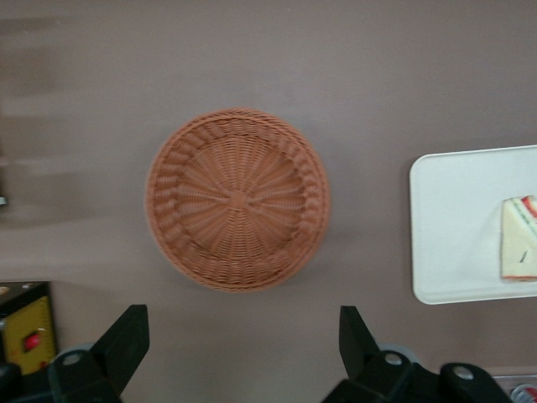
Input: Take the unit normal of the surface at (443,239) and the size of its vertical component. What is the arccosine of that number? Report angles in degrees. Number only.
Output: 0
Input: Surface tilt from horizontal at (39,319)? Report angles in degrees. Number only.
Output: 89
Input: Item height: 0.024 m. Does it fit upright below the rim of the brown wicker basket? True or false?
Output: true
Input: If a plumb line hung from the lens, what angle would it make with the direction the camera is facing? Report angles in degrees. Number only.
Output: 7
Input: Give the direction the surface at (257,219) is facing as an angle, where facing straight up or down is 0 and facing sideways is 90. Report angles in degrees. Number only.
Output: 2
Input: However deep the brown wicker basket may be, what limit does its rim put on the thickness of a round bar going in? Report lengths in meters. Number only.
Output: 0.275
